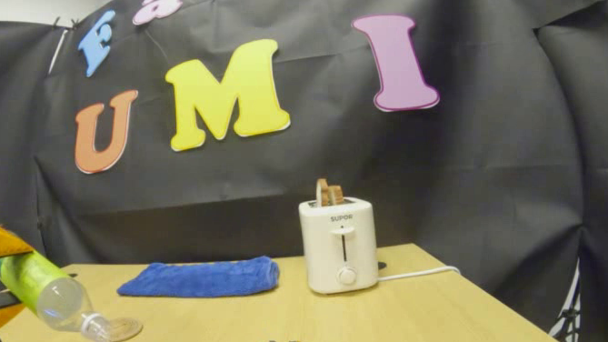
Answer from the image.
| the folded blue cloth at (200, 279) range from camera | 52.7 cm |
| the spot at (489, 42) depth value | 58.2 cm |
| farthest of the white toaster at (339, 244) and the wooden counter at (430, 337) | The white toaster |
